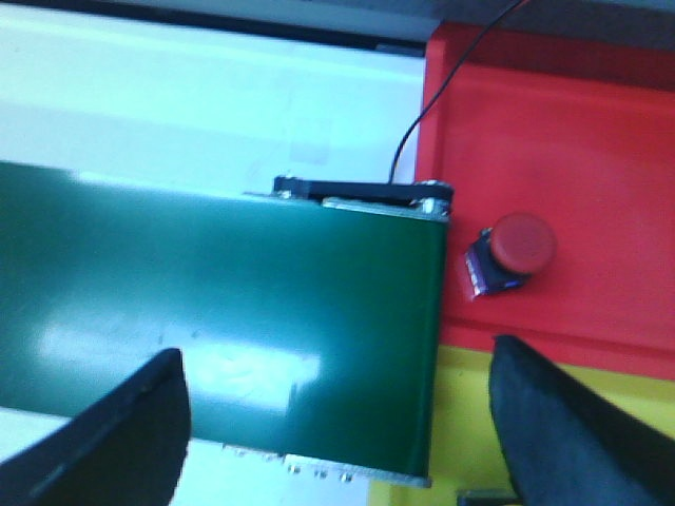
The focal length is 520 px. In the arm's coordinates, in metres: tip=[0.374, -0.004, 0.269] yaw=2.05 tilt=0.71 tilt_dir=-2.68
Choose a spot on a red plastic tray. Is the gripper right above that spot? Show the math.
Red plastic tray: at (535, 131)
Going straight down, the gripper lands at: (342, 412)
Gap right in the image ≈ 0.157 m
Gap up in the image ≈ 0.208 m
Image right, in the arm's axes = (cos(yaw), sin(yaw)) = (cos(2.05), sin(2.05)) = (-0.461, 0.887)
Image up, in the arm's axes = (-sin(yaw), cos(yaw)) = (-0.887, -0.461)
Move = gap right × image right + gap up × image up = 0.157 × (-0.461, 0.887) + 0.208 × (-0.887, -0.461) = (-0.257, 0.043) m
Goal = tip + move = (0.374, -0.004) + (-0.257, 0.043) = (0.117, 0.039) m
Length of the move = √((-0.257)² + 0.043²) = 0.261 m
Lined up (within 0.02 m)? 0.261 ≥ 0.02, so no
